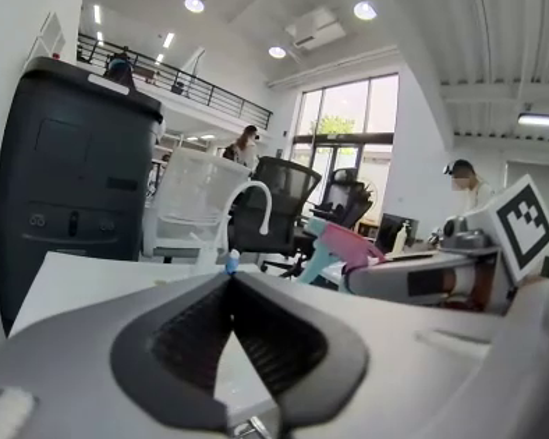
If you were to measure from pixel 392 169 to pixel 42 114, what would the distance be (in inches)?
211.31

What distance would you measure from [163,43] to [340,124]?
17.956ft

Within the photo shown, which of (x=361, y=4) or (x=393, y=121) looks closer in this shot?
(x=361, y=4)

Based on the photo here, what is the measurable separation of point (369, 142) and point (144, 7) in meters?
6.709

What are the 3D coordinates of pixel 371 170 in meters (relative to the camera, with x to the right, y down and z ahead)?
(2.434, -1.124, 5.052)

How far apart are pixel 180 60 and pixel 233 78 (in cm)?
172.9

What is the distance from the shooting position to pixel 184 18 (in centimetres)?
352.9

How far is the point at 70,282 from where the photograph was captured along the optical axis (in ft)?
1.144

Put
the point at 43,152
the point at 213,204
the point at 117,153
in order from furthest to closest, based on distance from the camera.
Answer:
the point at 213,204, the point at 117,153, the point at 43,152

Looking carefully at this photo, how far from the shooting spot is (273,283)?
0.100 m

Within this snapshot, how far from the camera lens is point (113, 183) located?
0.559 m

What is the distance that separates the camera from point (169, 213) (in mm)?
918

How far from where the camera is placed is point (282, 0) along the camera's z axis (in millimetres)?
3359

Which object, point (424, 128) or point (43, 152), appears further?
point (424, 128)

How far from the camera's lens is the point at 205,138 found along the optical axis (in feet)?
18.577

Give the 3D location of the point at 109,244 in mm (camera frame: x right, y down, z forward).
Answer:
(-570, 116, 609)

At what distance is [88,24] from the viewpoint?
93.19 inches
